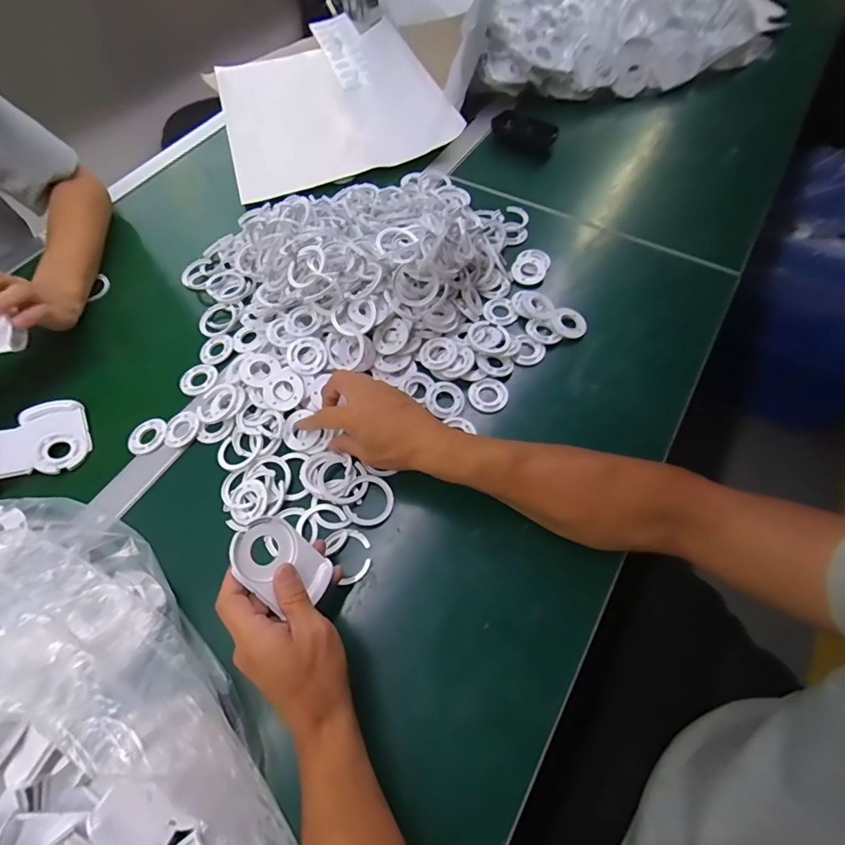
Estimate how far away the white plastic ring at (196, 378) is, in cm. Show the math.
Edge pixels: (181, 390), (216, 368)
Actual size ≈ 5.1 cm
Size in the image = √((216 - 181)² + (390 - 368)²) = 41 px
Focal length ≈ 430 px
Depth = focal length · actual size / size in the image = 430 · 5.1 / 41 = 53.5 cm
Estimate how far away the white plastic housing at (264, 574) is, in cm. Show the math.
Edge pixels: (239, 532), (316, 604)
Actual size ≈ 8.6 cm
Size in the image = √((316 - 239)² + (604 - 532)²) = 105 px
Depth = focal length · actual size / size in the image = 430 · 8.6 / 105 = 35.2 cm
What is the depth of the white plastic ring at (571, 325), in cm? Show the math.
Edge pixels: (552, 323), (586, 323)
Actual size ≈ 4.2 cm
Size in the image = 586 - 552 = 34 px
Depth = focal length · actual size / size in the image = 430 · 4.2 / 34 = 53.1 cm
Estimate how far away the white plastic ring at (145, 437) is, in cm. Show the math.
Edge pixels: (127, 448), (167, 424)
Actual size ≈ 5.2 cm
Size in the image = √((167 - 127)² + (448 - 424)²) = 47 px
Depth = focal length · actual size / size in the image = 430 · 5.2 / 47 = 47.6 cm
